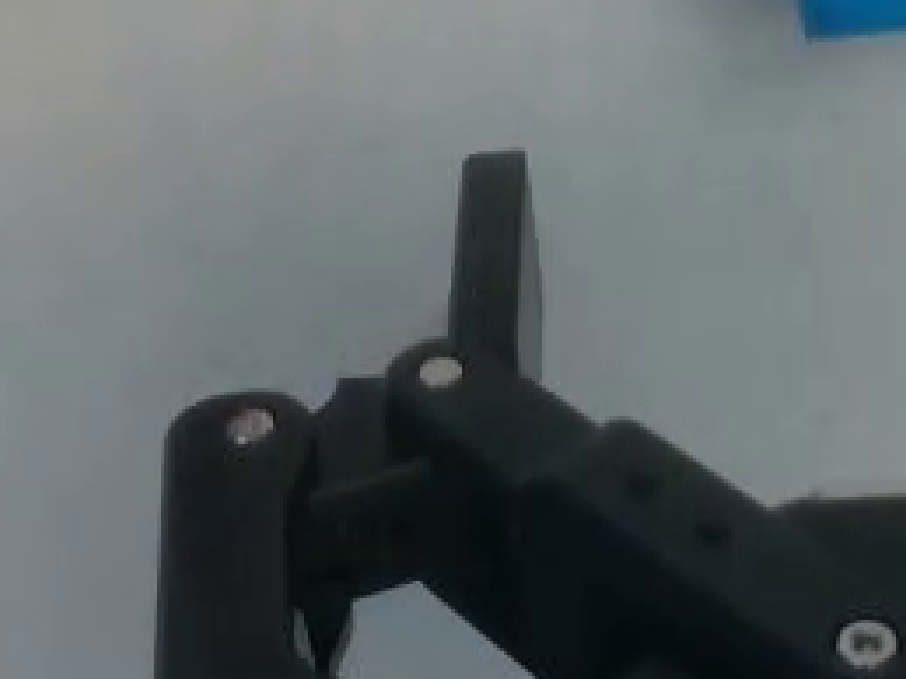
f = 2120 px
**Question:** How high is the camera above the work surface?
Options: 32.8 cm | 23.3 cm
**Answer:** 32.8 cm

